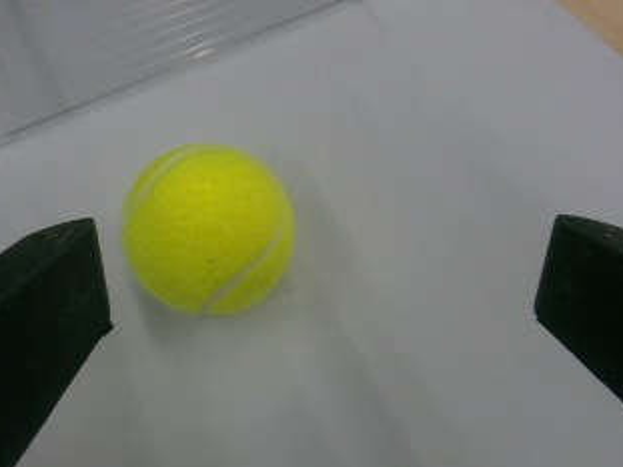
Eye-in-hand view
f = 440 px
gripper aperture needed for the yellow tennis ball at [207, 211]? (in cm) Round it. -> 6
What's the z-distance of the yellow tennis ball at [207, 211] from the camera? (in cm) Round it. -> 15
